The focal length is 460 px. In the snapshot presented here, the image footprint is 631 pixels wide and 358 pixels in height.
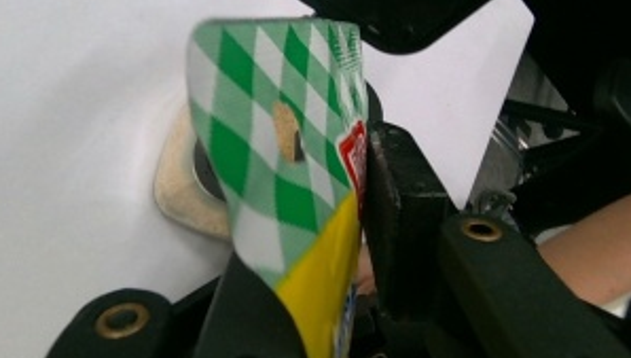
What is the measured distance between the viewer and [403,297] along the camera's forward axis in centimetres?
8.6

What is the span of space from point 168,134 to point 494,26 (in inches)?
12.61

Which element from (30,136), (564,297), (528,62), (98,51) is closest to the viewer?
(564,297)

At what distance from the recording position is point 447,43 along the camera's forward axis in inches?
14.77

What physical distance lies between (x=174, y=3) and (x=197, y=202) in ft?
0.39

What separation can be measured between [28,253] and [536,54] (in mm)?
1437

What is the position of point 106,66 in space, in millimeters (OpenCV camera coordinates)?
(-106, -57, 227)

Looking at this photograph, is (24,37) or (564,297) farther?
(24,37)

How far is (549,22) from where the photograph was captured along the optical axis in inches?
47.47

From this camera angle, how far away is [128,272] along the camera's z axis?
215 mm

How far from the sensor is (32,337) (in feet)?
0.62

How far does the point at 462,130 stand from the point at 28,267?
11.93 inches

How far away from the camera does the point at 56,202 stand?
204 mm

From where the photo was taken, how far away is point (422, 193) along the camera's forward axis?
0.264ft

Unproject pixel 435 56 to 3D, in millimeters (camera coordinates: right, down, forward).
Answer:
(95, -98, 364)

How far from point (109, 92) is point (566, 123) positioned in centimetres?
135.6

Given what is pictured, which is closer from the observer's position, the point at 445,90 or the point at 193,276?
the point at 193,276

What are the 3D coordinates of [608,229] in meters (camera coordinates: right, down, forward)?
(0.205, 0.035, 0.328)

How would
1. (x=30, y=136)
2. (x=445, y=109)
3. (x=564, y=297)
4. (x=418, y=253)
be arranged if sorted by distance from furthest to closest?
1. (x=445, y=109)
2. (x=30, y=136)
3. (x=418, y=253)
4. (x=564, y=297)

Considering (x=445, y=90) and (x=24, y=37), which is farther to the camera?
(x=445, y=90)

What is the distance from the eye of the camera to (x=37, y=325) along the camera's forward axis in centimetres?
19.1

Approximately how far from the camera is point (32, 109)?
0.672 feet
